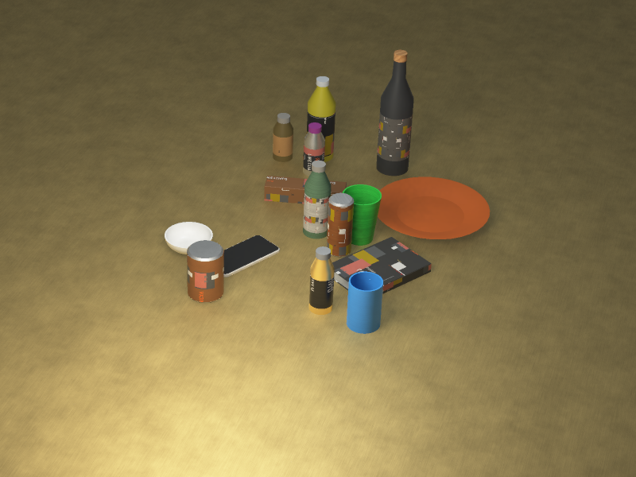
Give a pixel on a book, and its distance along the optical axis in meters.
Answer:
(383, 264), 3.094 meters

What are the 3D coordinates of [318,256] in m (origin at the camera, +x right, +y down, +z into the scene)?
(0.001, 0.035, 2.909)

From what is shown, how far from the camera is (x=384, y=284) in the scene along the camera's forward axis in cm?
303.3

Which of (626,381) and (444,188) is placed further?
(444,188)

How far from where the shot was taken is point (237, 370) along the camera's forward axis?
281.3 cm

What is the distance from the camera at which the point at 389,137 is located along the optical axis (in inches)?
133.28

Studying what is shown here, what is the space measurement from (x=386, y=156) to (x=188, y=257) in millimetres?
667

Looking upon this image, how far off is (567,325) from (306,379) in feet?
1.846

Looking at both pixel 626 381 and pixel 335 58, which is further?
pixel 335 58

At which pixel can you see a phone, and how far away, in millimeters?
(247, 254), 3129 millimeters

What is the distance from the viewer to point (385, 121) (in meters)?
3.369

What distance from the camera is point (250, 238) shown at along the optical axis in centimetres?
318.3

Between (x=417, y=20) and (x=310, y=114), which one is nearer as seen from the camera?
(x=310, y=114)

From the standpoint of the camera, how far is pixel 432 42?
4.044 meters

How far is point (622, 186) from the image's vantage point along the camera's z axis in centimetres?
343.7

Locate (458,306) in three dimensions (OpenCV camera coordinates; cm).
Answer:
(28.8, 14.0, 301.4)

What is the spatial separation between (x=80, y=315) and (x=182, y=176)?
574mm

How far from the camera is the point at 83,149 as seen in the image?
11.457ft

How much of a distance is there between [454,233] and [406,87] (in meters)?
0.366
